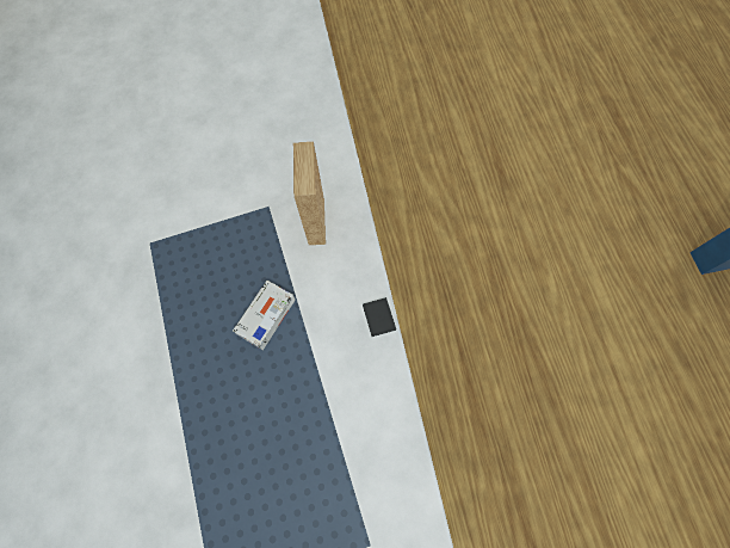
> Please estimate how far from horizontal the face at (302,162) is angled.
0 degrees
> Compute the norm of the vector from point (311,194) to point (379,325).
24 centimeters
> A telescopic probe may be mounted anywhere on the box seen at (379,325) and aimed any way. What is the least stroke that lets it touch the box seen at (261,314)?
11 centimeters
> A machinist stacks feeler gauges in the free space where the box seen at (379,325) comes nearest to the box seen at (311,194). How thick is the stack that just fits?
13 centimeters
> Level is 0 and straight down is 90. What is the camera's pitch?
69 degrees
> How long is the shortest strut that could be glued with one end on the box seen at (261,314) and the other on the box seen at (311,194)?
10 centimeters
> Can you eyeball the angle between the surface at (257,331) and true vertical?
90 degrees
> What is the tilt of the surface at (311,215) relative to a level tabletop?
90 degrees
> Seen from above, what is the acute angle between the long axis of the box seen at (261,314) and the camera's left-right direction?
61 degrees
